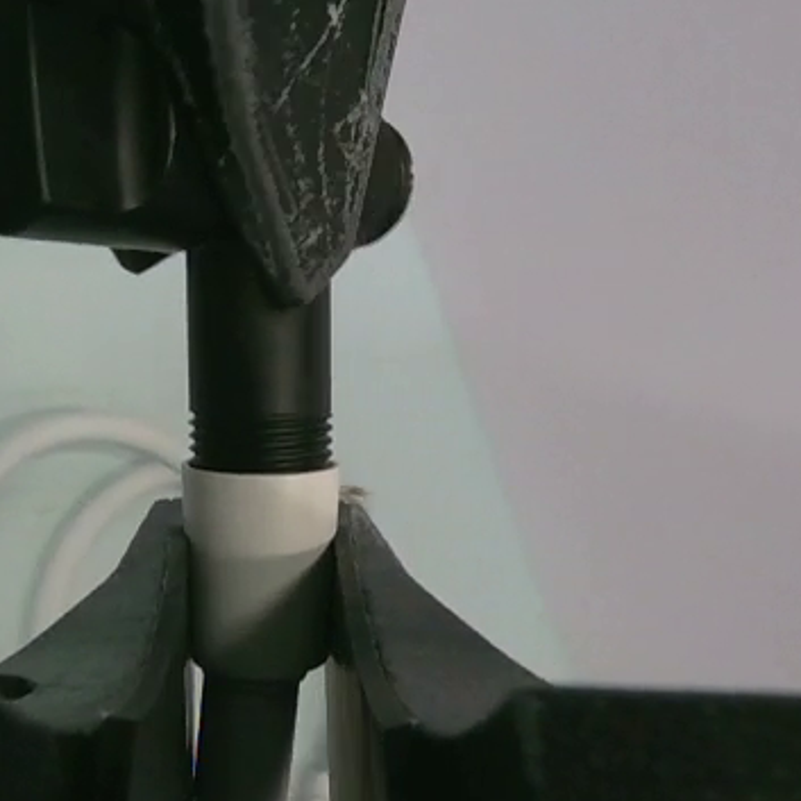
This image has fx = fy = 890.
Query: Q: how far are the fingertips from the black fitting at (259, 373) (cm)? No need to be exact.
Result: It's 4 centimeters.
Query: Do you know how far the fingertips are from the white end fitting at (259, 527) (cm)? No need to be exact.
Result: The white end fitting at (259, 527) is 3 centimeters away.
